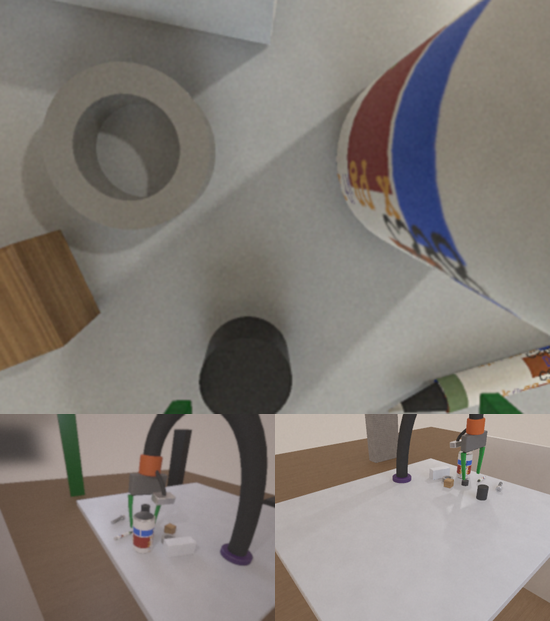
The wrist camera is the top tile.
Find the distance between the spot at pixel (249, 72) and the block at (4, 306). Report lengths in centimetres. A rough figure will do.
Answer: 10
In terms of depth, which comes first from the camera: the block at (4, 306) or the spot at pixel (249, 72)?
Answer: block at (4, 306)
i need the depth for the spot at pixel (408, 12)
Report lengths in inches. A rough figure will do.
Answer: 6
